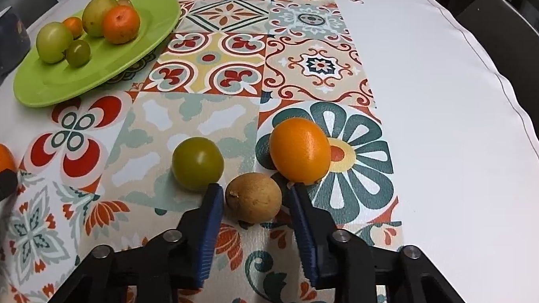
Is the orange at (300, 149) broader than 6 centimetres? (yes/no)
Answer: no
how far and which way, in camera directions (left/right, up/down, forward/back), is the brown kiwi-like fruit at (253, 197) from the orange at (300, 149)? Measure in centimeters. Use signs: + is right and down and forward.
Answer: -2.3, 2.0, -1.3
Which horizontal direction does the orange at (300, 149) take toward the small green fruit at (197, 163) in this image, right or left?
Answer: left
